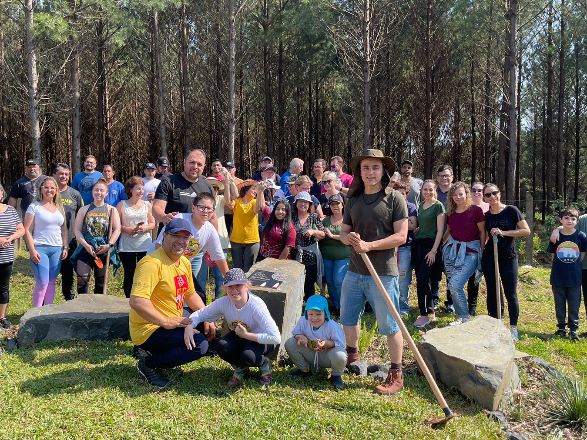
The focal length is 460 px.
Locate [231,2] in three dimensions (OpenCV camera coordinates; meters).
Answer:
(-2.00, -6.99, 14.49)

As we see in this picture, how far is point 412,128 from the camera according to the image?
63.6ft

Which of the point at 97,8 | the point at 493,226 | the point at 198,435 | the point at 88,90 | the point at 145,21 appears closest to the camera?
the point at 198,435

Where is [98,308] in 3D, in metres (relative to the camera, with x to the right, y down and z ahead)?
(-2.30, 1.04, 5.35)

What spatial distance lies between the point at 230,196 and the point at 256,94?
688 inches

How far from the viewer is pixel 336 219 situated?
6.36 metres

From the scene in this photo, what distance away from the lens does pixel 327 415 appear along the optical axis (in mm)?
3618

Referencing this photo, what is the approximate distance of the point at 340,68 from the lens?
22.1m

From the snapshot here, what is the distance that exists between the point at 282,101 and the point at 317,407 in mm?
19412

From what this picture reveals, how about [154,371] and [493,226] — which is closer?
[154,371]

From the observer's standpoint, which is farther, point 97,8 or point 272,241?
point 97,8

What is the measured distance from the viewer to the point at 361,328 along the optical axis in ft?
19.2

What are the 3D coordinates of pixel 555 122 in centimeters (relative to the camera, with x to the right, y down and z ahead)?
(1491, -556, 2636)

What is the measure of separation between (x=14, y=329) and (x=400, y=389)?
179 inches

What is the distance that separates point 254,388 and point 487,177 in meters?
22.5

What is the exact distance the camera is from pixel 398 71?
20.2m

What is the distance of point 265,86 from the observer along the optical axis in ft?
70.4

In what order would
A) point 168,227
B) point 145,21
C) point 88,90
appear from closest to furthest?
point 168,227, point 145,21, point 88,90

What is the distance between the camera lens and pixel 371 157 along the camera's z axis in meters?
3.89

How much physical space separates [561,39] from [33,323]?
2313 cm

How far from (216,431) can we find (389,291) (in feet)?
5.94

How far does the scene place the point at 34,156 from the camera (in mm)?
10411

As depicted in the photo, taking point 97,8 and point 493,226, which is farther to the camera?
point 97,8
